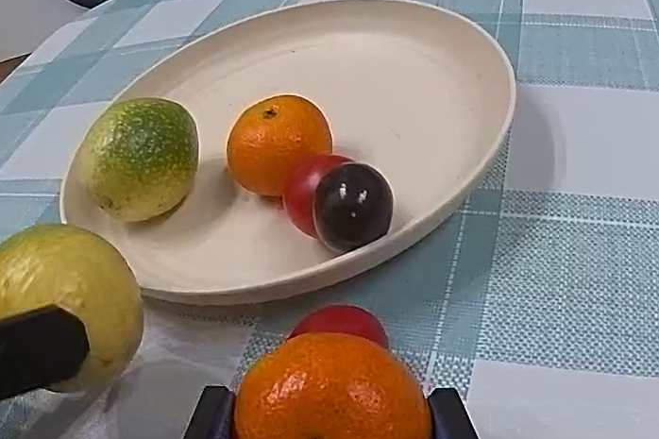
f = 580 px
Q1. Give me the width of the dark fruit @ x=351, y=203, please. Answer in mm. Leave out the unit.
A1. 23

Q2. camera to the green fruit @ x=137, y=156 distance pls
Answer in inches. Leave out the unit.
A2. 8.2

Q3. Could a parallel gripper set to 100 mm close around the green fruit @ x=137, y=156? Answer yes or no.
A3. yes

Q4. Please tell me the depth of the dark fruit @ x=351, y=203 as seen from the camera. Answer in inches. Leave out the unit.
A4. 6.5

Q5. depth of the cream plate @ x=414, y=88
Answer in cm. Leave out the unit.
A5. 25.3

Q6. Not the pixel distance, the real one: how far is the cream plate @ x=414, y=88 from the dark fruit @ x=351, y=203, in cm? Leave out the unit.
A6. 11.3

